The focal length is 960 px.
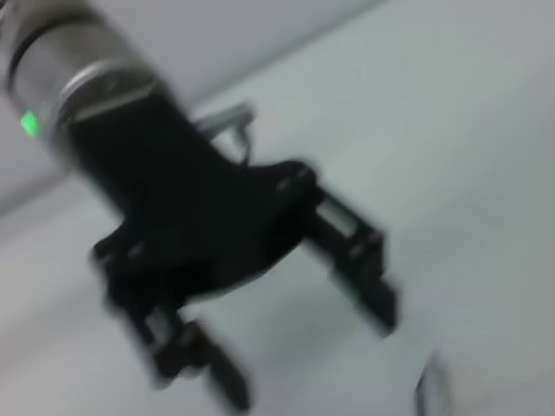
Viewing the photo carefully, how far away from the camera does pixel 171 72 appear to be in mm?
871

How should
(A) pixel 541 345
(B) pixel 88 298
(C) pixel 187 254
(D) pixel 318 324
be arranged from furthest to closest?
(B) pixel 88 298 > (D) pixel 318 324 > (A) pixel 541 345 > (C) pixel 187 254

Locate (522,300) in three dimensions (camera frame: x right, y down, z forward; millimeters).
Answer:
(117, 45, 456)

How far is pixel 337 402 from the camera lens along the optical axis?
45.7 centimetres

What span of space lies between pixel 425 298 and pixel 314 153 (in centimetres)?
22.2

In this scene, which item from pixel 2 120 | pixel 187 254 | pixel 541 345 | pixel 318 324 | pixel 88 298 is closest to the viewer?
pixel 187 254

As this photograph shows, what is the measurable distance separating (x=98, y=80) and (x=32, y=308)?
0.310 m

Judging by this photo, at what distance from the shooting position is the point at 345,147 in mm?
680

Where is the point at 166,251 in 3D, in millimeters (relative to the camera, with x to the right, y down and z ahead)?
(-40, 16, 360)

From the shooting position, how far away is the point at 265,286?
57.1 cm

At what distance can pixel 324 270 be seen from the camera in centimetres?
55.8

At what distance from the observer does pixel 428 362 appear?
44.2 centimetres

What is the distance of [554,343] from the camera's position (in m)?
0.423

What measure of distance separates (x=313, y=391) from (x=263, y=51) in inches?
18.80

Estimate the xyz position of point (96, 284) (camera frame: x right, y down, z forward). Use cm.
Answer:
(-12.1, 5.2, 66.7)

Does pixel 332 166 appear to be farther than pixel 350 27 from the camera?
No

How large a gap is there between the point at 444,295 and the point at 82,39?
0.214 m

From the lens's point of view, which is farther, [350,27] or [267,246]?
[350,27]

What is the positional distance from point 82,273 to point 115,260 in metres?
0.341

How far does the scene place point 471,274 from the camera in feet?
1.612

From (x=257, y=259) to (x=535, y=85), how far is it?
1.091ft

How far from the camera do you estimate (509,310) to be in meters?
0.455

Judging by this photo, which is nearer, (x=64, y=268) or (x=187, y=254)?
(x=187, y=254)
